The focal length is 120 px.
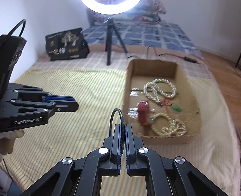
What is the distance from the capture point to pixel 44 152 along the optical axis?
0.234m

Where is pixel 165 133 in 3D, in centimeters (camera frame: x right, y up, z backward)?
(10.2, -8.2, -24.7)

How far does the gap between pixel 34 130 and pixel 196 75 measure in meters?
0.624

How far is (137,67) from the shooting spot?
389 millimetres

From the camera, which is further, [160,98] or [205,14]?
[205,14]

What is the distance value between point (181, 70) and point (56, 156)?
0.427 metres

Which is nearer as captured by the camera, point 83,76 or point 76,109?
point 76,109

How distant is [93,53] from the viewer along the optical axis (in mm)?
563

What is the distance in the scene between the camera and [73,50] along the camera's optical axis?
50.4 centimetres

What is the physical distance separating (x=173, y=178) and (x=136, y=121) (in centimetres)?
22.3

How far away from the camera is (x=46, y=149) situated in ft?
0.788

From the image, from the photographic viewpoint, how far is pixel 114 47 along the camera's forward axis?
0.591 meters

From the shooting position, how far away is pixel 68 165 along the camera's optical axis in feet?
0.199

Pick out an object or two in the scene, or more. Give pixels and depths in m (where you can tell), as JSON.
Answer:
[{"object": "blue bangle", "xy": [116, 117]}, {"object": "cardboard box", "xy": [192, 138], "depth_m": 0.201}]

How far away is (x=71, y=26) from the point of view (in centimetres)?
82.1

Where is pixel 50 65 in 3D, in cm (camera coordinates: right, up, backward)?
(-36.5, 16.7, -51.5)

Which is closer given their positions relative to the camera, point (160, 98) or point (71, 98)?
point (71, 98)

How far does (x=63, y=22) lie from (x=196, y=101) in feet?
3.266
